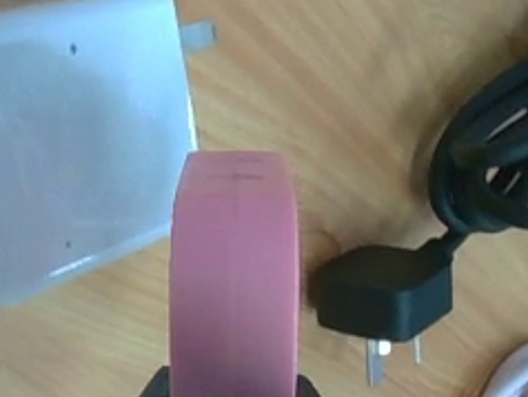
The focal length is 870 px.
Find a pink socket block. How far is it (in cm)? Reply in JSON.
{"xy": [236, 211], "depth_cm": 11.4}
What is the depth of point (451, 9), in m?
0.29
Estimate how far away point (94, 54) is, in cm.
17.0
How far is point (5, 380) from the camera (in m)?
0.20
